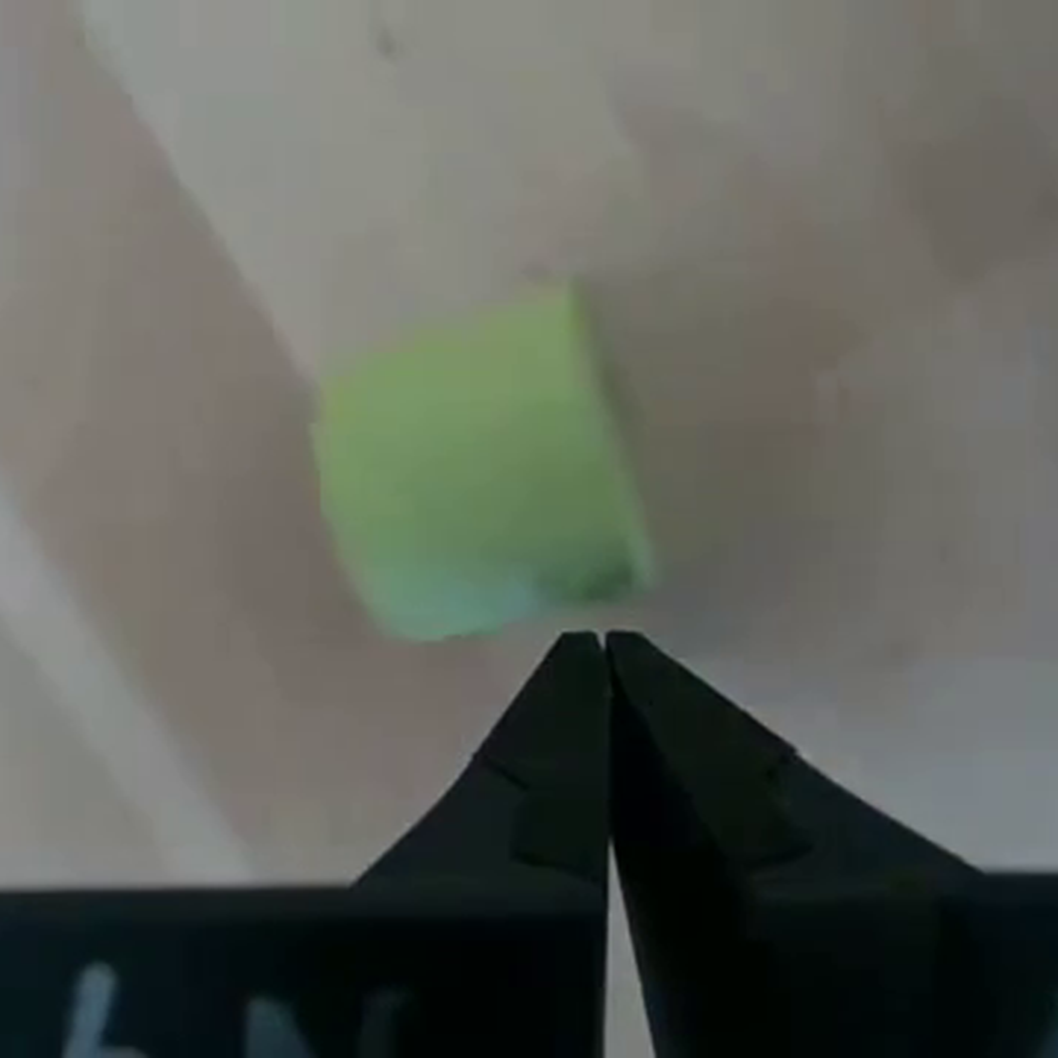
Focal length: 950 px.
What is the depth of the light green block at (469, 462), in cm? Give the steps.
Actual span ≈ 3.5 cm
Edges: (431, 324), (514, 621)
Apparent span = √((514 - 431)² + (621 - 324)²) = 308 px
Distance from the camera = focal length × actual span / apparent span = 950 × 3.5 / 308 = 10.8 cm
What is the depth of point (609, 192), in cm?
10.1
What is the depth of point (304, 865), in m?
0.131
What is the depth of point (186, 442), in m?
0.120
